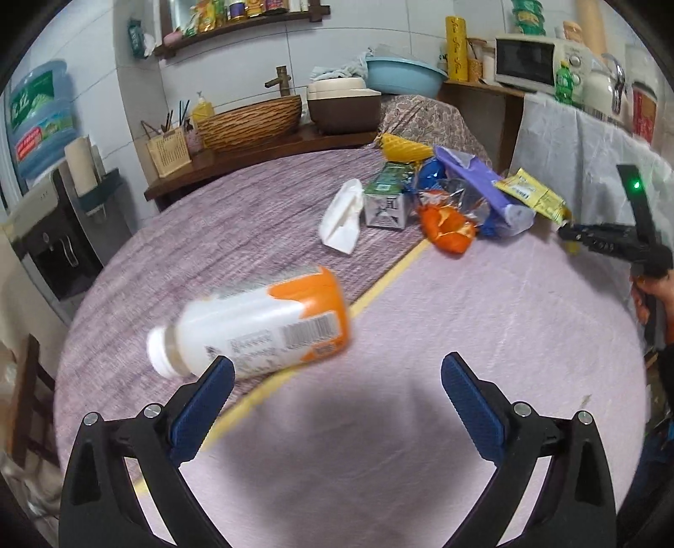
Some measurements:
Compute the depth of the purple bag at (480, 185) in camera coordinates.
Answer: 24.1cm.
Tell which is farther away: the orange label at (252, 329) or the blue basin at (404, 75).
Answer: The blue basin.
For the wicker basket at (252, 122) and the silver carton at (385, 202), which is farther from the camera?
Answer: The wicker basket.
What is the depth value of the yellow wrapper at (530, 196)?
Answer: 24.4cm.
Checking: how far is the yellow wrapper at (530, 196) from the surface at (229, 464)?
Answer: 40.0cm.
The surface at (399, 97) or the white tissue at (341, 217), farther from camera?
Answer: The surface at (399, 97).
